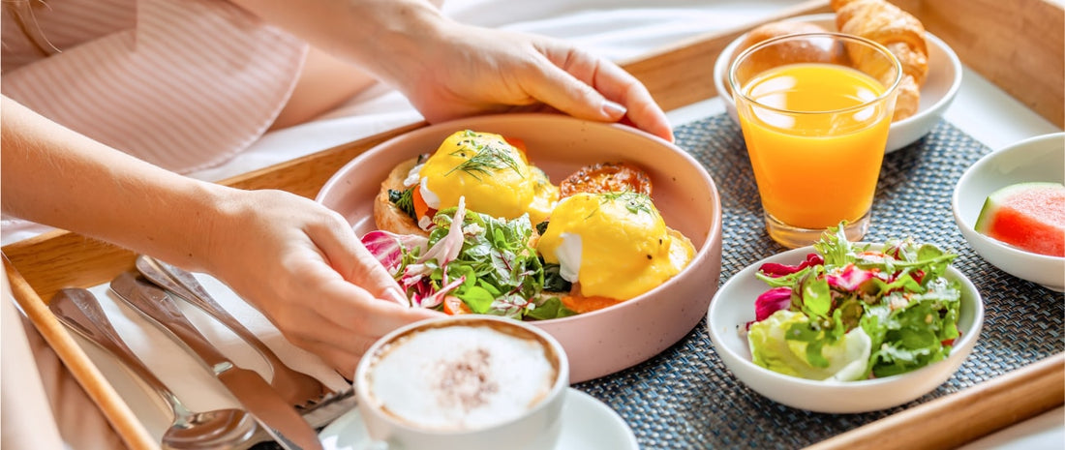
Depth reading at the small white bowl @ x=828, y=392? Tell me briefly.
Roughly 693mm from the viewpoint.

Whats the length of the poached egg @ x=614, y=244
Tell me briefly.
Somewhere around 74mm.

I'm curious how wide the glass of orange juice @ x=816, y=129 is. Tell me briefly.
My estimate is 78mm.

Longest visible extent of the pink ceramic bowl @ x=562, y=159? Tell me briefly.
It's about 199mm long.

